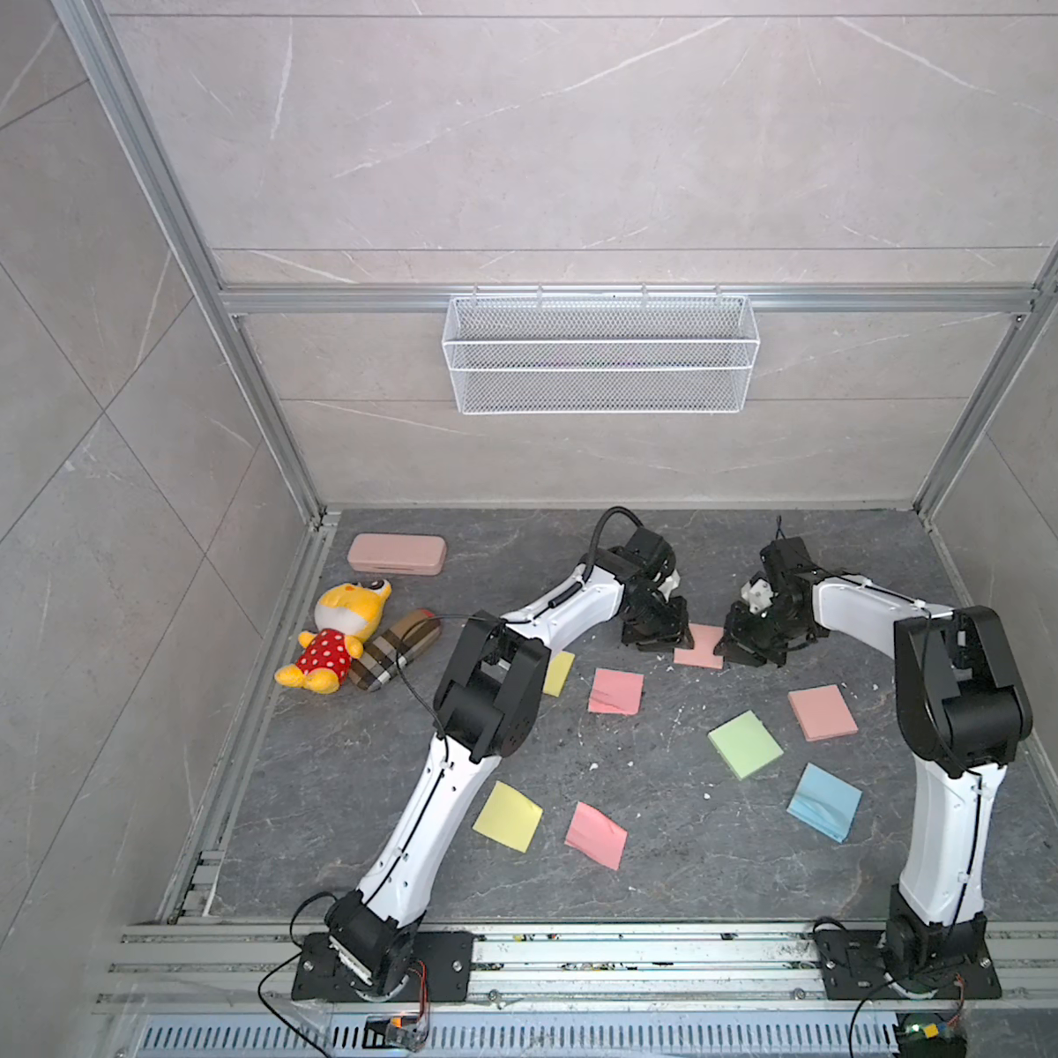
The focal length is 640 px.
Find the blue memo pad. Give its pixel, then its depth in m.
(830, 804), 0.867 m
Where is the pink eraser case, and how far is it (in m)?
(420, 555), 1.126 m
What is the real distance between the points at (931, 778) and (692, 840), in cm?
35.0
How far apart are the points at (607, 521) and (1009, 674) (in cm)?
50.0
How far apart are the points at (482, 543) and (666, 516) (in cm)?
35.0
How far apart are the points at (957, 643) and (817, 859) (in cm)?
38.7
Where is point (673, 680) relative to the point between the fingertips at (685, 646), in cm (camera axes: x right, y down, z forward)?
-2.2, 5.0, -1.9
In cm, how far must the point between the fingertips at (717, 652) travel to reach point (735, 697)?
7.8
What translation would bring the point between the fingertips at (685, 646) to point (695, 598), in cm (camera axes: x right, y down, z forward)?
2.7, -7.3, 7.2
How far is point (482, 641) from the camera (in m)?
0.65
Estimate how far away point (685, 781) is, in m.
0.90
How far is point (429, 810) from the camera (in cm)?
65.0
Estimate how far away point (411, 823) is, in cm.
65.3
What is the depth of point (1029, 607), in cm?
100.6
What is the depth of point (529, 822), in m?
0.86
